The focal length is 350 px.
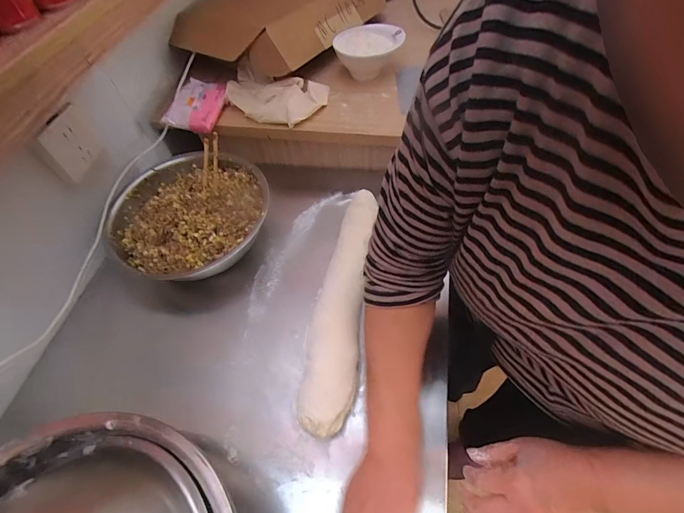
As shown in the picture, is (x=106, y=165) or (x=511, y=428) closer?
(x=106, y=165)

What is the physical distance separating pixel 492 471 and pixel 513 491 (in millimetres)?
22

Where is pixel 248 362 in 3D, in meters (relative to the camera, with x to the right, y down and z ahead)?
(-0.136, 0.153, 0.502)

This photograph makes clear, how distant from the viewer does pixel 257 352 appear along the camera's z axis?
1.673ft

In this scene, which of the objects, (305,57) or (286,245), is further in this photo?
(305,57)

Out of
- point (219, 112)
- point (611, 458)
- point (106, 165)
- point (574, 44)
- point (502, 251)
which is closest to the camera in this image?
point (574, 44)

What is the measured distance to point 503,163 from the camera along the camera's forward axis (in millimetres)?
225

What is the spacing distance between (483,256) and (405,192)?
3.41 inches

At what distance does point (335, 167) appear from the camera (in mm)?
716

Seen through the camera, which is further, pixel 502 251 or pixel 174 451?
pixel 174 451

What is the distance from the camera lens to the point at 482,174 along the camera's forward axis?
0.24 metres

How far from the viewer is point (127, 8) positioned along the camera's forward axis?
64.1 cm

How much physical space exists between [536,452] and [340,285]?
0.975 feet

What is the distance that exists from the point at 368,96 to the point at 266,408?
611mm

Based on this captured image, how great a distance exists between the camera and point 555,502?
0.32 metres

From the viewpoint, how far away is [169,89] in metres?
0.76

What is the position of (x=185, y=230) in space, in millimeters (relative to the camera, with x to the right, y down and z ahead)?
(-242, -40, 534)

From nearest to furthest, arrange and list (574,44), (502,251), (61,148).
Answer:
(574,44) < (502,251) < (61,148)

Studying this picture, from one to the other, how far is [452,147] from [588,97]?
3.22 inches

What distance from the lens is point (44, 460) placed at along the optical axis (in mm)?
372

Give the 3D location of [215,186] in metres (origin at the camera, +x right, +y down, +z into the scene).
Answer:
(-0.215, -0.118, 0.584)

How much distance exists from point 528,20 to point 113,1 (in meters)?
0.74

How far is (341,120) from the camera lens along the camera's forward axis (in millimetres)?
655
